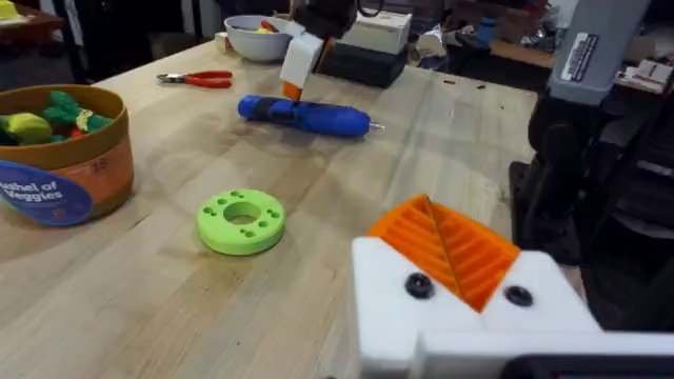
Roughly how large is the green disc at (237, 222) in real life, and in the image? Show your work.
True size ≈ 8.6 cm
Edges: (197, 222), (284, 222)
Size in pixels = 284 − 197 = 87 px
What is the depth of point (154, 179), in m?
0.46
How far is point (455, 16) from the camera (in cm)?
180.8
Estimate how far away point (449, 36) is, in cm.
166.1
